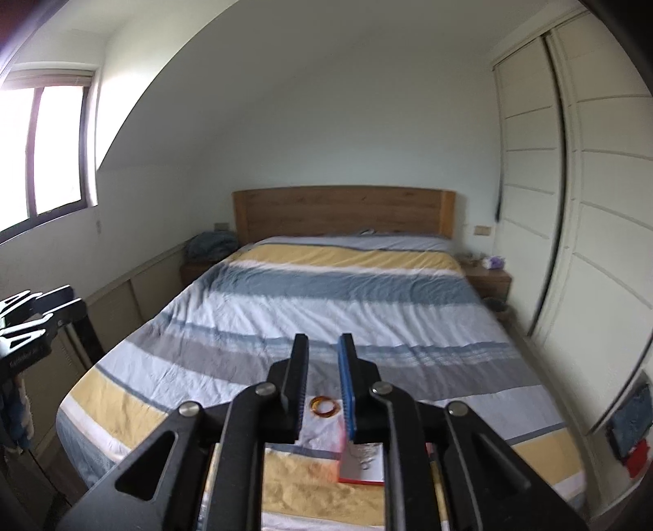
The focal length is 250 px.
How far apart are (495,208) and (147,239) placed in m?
2.900

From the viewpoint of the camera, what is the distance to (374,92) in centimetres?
159.4

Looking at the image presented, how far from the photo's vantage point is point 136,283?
1495 millimetres

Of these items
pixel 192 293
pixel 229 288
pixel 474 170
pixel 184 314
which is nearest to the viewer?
pixel 184 314

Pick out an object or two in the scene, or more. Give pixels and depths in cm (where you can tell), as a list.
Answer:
- bedside table (490, 282): 164.7 cm
- tray (359, 478): 43.1 cm
- window (53, 155)
- wooden headboard (343, 213): 196.2 cm
- orange bangle (325, 407)
- bed (351, 294): 127.1 cm

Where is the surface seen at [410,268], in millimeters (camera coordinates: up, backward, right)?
(38, -1518, 551)

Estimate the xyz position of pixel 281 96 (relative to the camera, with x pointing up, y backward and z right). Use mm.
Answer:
(1503, -1701, -346)

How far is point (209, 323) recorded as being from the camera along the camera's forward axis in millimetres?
1035

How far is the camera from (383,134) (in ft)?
5.664

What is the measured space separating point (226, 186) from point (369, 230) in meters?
1.333

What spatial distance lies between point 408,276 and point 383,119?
1.268 m

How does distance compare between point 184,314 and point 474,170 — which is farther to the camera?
point 474,170

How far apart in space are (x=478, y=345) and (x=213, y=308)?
1.208m

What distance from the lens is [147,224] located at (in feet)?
5.107

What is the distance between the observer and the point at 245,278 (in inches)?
58.82

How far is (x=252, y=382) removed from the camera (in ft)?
2.400

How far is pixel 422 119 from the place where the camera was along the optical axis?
161.7 cm

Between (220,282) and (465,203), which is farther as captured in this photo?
(465,203)
